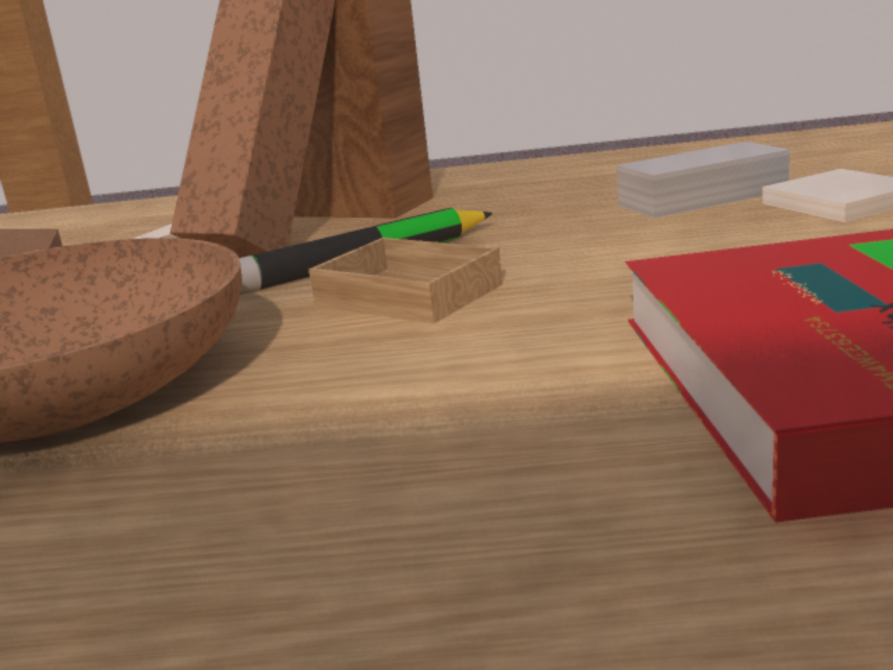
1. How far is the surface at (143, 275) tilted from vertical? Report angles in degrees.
32°
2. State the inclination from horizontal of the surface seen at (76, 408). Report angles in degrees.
45°
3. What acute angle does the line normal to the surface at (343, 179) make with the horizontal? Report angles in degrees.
0°
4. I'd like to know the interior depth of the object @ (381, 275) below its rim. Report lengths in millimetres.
14 mm
